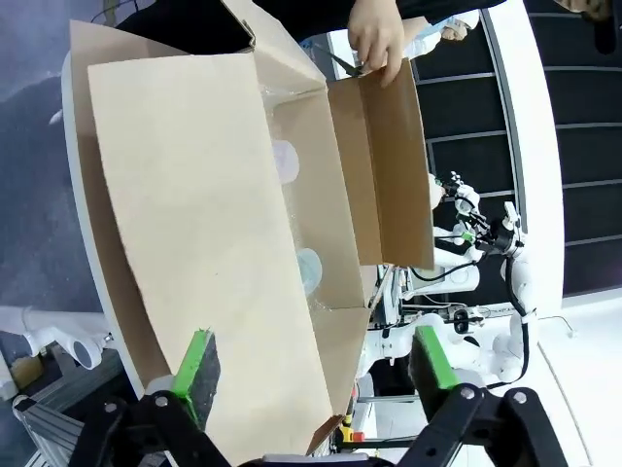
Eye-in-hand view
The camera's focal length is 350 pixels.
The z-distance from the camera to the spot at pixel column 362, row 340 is 48.2 cm.
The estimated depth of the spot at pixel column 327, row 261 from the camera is 56.8 cm.
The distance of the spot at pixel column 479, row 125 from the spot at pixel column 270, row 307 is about 510.2 cm.
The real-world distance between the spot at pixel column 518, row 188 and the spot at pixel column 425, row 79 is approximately 204.4 cm.
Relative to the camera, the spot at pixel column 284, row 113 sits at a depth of 53.3 cm.
